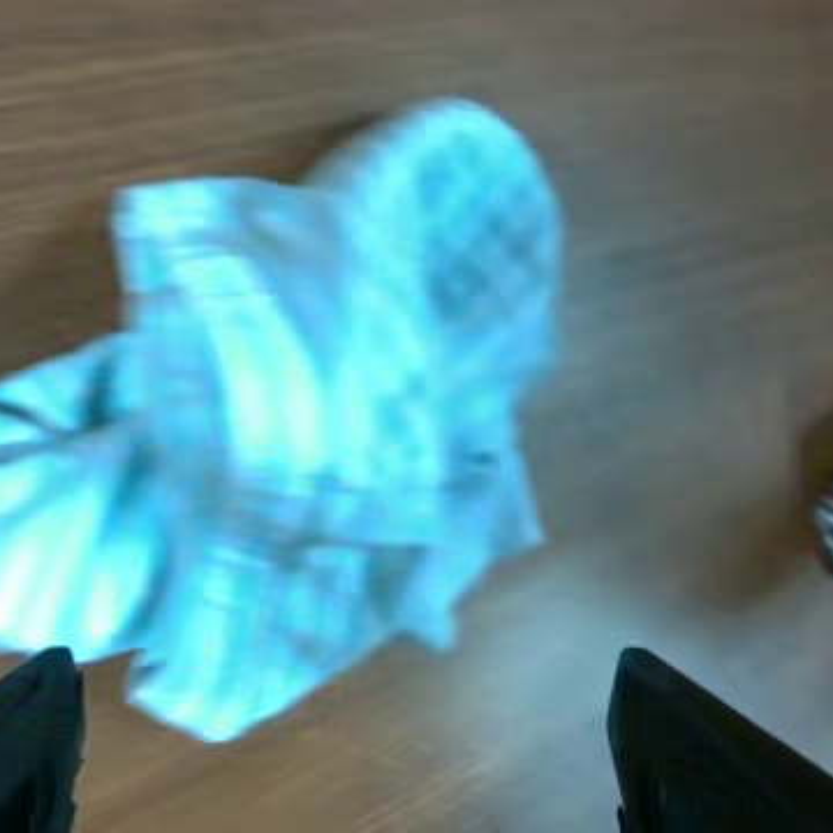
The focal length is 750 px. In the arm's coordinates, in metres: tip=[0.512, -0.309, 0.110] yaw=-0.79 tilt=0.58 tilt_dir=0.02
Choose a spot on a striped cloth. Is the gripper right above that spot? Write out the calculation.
Striped cloth: pixel (230, 498)
Where the gripper would land: (205, 554)
Offset right in the image ~ 0.004 m
Offset up in the image ~ 0.013 m
Image right, in the arm's axes = (cos(yaw), sin(yaw)) = (cos(-0.79), sin(-0.79)) = (0.704, -0.710)
Image up, in the arm's axes = (-sin(yaw), cos(yaw)) = (0.710, 0.704)
Move = offset right * image right + offset up * image up = 0.004 * (0.704, -0.710) + 0.013 * (0.710, 0.704) = (0.012, 0.006) m
Goal = tip + move = (0.512, -0.309) + (0.012, 0.006) = (0.524, -0.303) m
Length of the move = sqrt(0.012**2 + 0.006**2) = 0.013 m
Lined up (within 0.02 m)? 0.013 < 0.02, so yes
